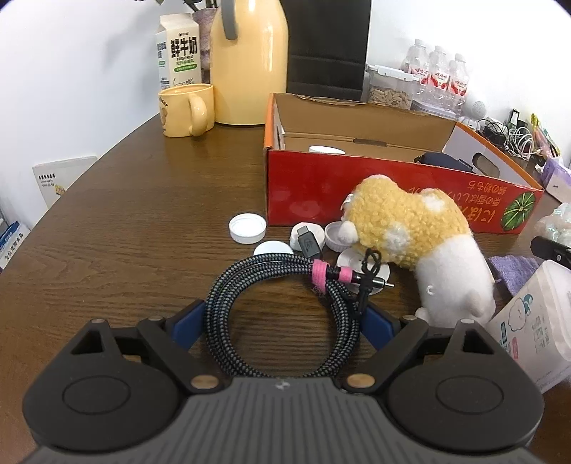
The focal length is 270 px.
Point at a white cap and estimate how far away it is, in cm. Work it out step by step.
Location: (248, 226)
Edges: (229, 228), (265, 228)
Span in the image = 265 − 229 = 36 px
Real span ≈ 2.9 cm
Depth = focal length × real span ÷ span in the image = 270 × 2.9 ÷ 36 = 21.8 cm
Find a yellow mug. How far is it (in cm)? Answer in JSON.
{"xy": [187, 107], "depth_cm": 35.6}
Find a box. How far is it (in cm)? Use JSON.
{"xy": [177, 36], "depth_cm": 37.5}
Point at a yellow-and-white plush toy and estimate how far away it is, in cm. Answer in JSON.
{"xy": [421, 232], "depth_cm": 16.0}
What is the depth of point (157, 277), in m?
0.183
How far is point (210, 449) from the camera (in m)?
0.037
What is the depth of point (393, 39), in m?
0.495
